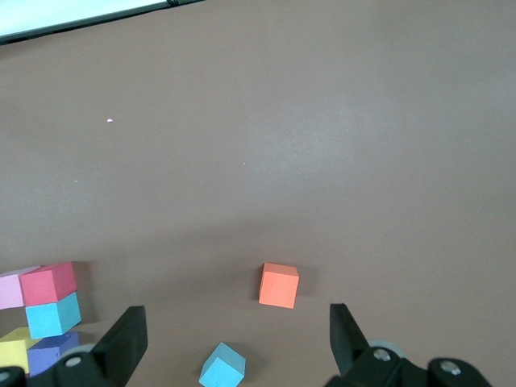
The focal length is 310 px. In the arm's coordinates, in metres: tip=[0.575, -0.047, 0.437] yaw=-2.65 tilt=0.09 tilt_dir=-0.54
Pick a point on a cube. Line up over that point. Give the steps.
Cube: pixel (280, 278)
Going straight down, the gripper lands at: (263, 216)
Error right in the picture: about 0.032 m
Error up in the picture: about -0.103 m
Picture right, in the arm's axes = (cos(yaw), sin(yaw)) = (cos(-2.65), sin(-2.65)) = (-0.882, -0.472)
Picture up, in the arm's axes = (-sin(yaw), cos(yaw)) = (0.472, -0.882)
Move = error right * picture right + error up * picture up = 0.032 * (-0.882, -0.472) + (-0.103) * (0.472, -0.882) = (-0.077, 0.076) m
New position = tip + move = (0.575, -0.047) + (-0.077, 0.076) = (0.498, 0.029) m
Length of the move = sqrt((-0.077)^2 + 0.076^2) = 0.108 m
Lined up before moving (within 0.02 m)? 0.108 >= 0.02, so no
